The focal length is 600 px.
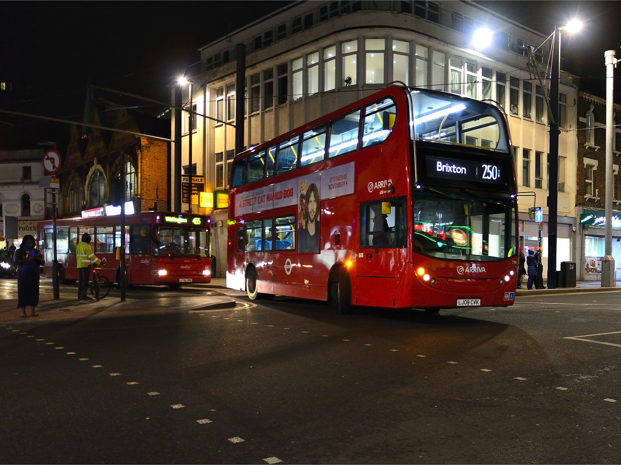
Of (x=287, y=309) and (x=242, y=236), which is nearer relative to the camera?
(x=287, y=309)

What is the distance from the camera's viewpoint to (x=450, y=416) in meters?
5.24

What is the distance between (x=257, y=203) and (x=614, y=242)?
26.0m

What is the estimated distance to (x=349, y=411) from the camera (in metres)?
5.47

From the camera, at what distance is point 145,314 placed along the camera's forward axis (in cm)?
1368

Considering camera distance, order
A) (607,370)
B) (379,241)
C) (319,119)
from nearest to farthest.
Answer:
1. (607,370)
2. (379,241)
3. (319,119)

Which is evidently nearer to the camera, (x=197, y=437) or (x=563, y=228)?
(x=197, y=437)

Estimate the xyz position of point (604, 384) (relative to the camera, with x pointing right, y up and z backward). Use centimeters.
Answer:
(318, -165, -630)

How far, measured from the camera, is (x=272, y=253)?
1669 cm

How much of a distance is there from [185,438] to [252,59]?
96.2 feet

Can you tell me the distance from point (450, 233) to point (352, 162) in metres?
2.79

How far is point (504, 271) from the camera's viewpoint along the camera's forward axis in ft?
37.8

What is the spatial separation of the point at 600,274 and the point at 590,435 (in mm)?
26073

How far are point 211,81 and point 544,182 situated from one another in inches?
756

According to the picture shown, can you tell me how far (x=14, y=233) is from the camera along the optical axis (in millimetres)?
17723

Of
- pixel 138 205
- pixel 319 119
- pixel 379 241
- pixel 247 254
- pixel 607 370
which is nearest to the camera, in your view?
pixel 607 370

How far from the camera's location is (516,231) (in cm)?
1165

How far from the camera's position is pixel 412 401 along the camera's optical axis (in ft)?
18.9

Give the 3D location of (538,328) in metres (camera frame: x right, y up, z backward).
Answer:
(4.11, -1.74, -10.58)

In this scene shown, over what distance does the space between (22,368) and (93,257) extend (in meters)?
9.91

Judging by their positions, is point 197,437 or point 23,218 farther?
point 23,218

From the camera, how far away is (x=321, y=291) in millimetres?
14139

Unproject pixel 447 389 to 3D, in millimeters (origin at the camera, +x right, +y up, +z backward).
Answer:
(1438, -1646, -6197)
